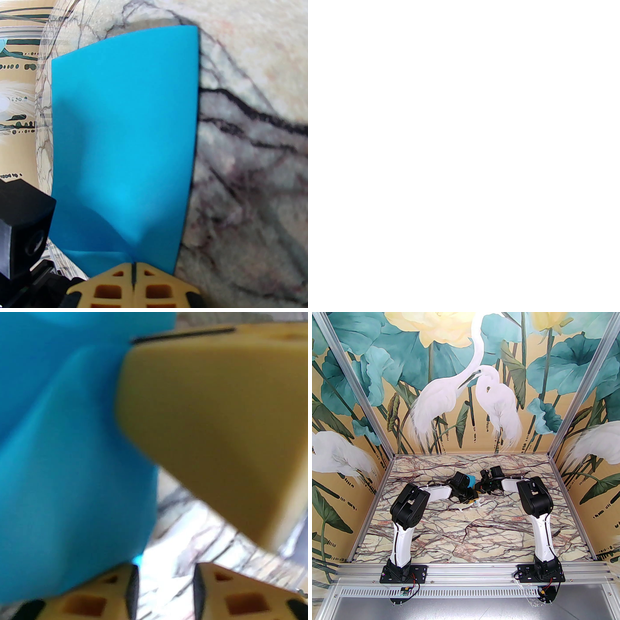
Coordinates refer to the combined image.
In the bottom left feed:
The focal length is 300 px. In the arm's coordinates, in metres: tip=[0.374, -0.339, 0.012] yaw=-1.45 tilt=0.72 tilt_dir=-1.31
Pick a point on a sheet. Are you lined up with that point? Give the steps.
Sheet: at (20, 409)
Where the gripper would land if lowered vertically: (143, 558)
Gap right in the picture: about -0.031 m
Gap up in the picture: about 0.061 m
Picture right, in the arm's axes = (cos(yaw), sin(yaw)) = (cos(-1.45), sin(-1.45)) = (0.121, -0.993)
Picture up, in the arm's axes = (-sin(yaw), cos(yaw)) = (0.993, 0.121)
Move = gap right * picture right + gap up * picture up = -0.031 * (0.121, -0.993) + 0.061 * (0.993, 0.121) = (0.057, 0.038) m
Goal = tip + move = (0.374, -0.339) + (0.057, 0.038) = (0.431, -0.301) m
Length of the move = sqrt(0.057^2 + 0.038^2) = 0.069 m
Lined up (within 0.02 m)? 0.069 >= 0.02, so no
